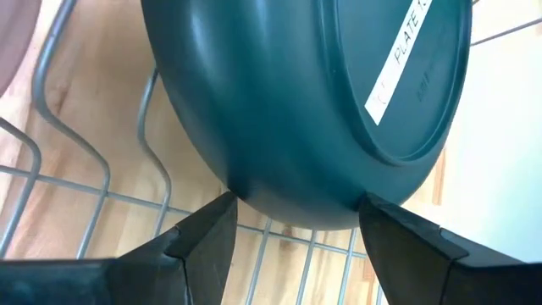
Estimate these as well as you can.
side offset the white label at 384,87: right: 37 millimeters
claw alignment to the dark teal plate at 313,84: right: 2 millimeters and up: 47 millimeters
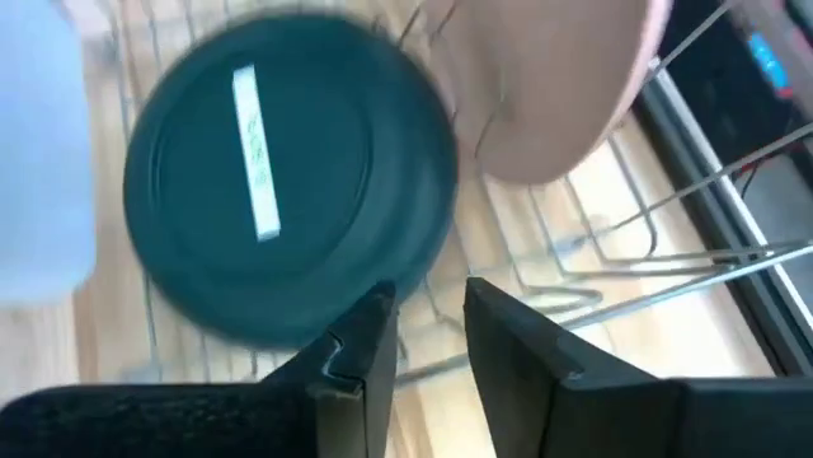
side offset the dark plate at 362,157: left: 31 millimeters
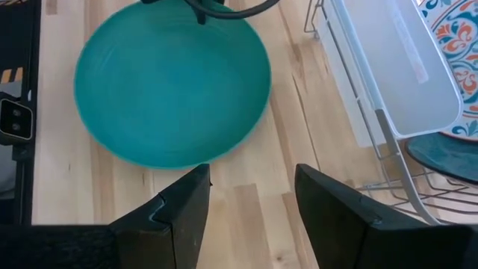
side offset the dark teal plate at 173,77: left: 102 millimeters
